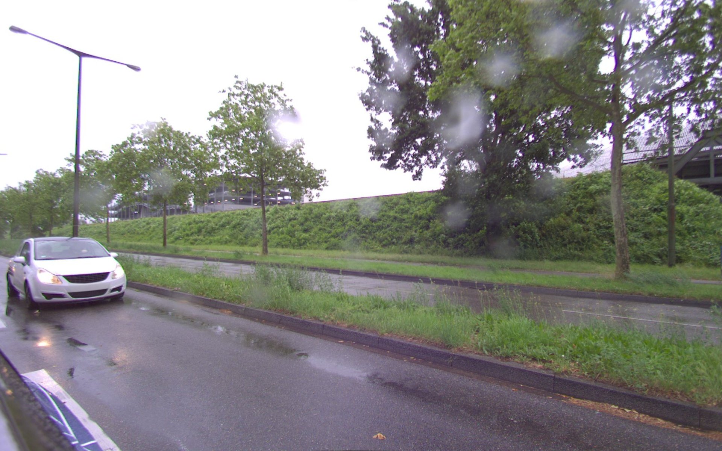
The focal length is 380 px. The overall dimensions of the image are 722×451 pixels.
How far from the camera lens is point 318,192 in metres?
25.0

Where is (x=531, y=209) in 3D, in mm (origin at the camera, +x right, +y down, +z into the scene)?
(11043, -891, 23466)

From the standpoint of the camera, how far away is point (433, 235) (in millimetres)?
29271

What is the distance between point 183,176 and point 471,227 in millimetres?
23506

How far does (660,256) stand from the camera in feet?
61.6

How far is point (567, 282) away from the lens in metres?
11.2

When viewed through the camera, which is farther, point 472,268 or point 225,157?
point 225,157

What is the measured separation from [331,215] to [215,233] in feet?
74.9

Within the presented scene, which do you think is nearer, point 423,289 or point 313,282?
point 313,282

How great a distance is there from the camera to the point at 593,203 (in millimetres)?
24256

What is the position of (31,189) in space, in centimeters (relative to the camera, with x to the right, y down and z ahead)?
(-5197, -546, 6019)

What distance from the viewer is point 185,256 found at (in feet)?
85.6

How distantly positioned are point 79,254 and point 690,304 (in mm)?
14838

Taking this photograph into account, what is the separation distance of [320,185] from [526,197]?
12.6m

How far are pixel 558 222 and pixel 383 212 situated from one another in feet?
54.6

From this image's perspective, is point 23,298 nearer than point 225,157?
Yes

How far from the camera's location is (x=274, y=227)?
146 ft

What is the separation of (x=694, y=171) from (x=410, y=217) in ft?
65.7

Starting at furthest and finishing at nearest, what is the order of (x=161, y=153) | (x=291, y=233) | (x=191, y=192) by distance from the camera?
(x=291, y=233)
(x=191, y=192)
(x=161, y=153)

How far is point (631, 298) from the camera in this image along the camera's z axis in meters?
9.54

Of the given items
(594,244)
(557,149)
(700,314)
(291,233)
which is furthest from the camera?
(291,233)

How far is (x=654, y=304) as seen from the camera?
9.27 m

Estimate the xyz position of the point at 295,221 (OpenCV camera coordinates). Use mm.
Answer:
(-7176, -303, 44739)
